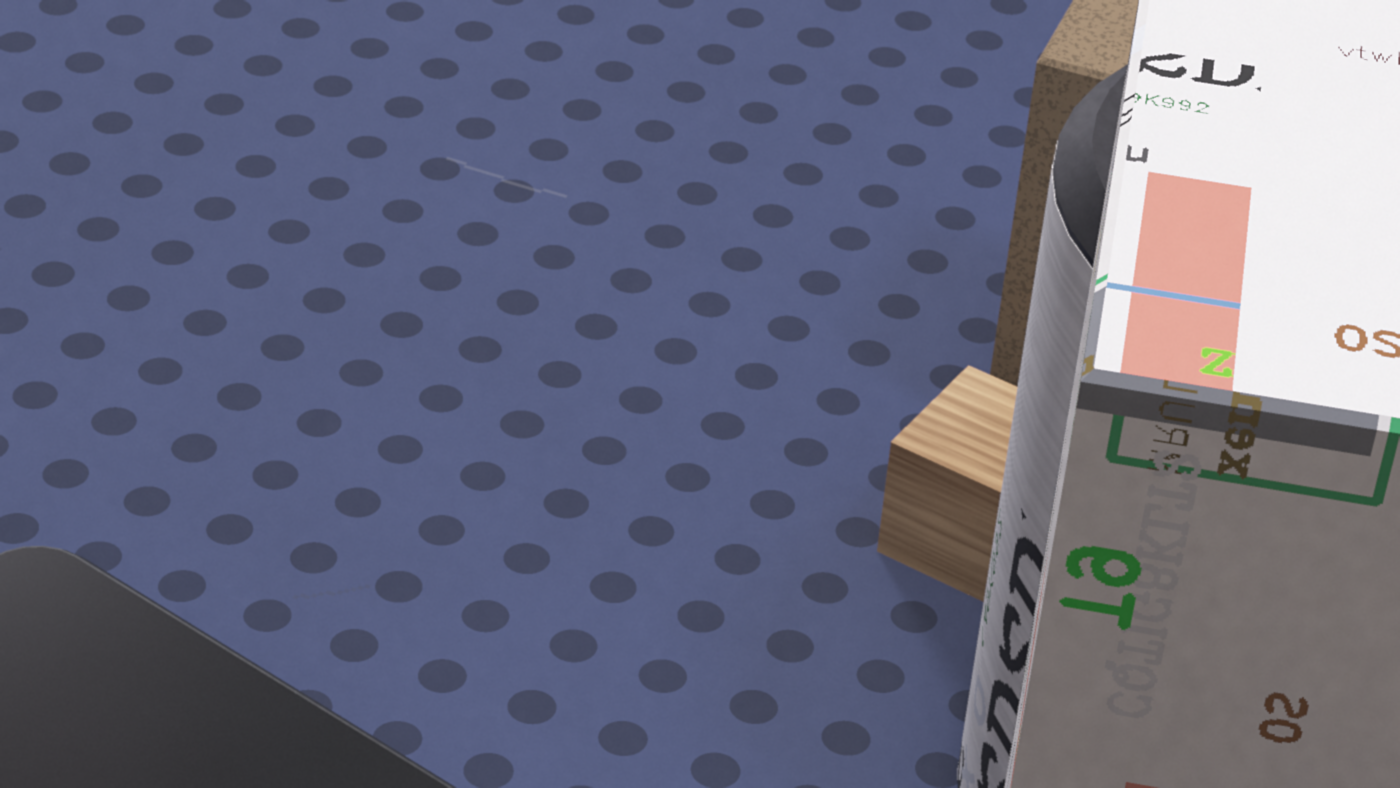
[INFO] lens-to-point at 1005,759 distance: 17 inches.
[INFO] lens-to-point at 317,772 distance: 17 inches.
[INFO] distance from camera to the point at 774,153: 23 inches.
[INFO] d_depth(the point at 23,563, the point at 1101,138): 3 inches.
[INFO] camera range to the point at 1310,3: 11 inches.
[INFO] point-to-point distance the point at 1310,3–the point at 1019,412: 5 inches.
